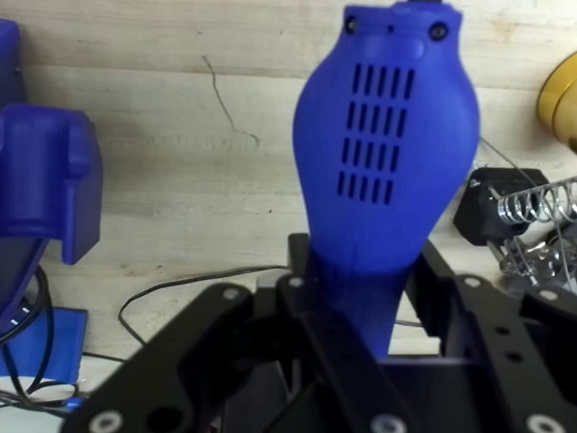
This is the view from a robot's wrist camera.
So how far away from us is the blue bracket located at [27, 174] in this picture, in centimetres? 19.5
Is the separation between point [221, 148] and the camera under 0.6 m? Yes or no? yes
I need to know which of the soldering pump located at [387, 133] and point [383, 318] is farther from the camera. point [383, 318]
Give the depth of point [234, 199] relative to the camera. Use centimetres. 33.6
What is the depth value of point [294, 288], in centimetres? 12.3
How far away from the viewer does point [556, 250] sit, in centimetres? 34.7
